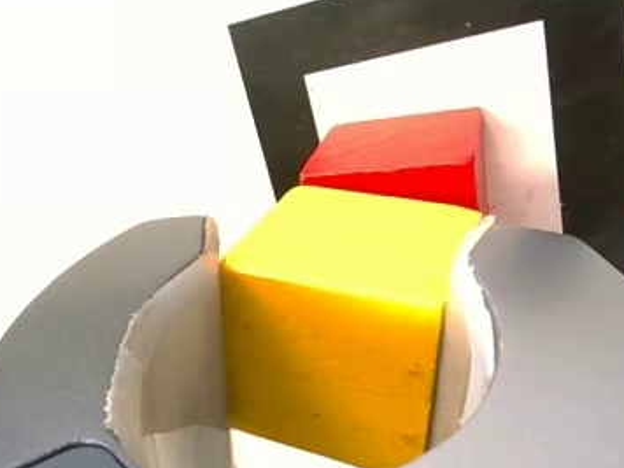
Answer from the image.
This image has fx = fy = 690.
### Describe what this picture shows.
A gripper with gray fingers holds a yellow block in front of a red block, which sits by a thick black square outline on a white surface.

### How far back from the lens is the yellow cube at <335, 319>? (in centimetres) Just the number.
10.5

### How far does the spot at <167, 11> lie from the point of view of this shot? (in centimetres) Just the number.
19.9

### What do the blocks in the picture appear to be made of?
They appear to be made of painted wood.

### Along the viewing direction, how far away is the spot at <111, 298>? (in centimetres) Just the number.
9.1

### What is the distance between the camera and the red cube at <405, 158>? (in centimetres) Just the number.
16.5

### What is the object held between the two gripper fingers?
A yellow block

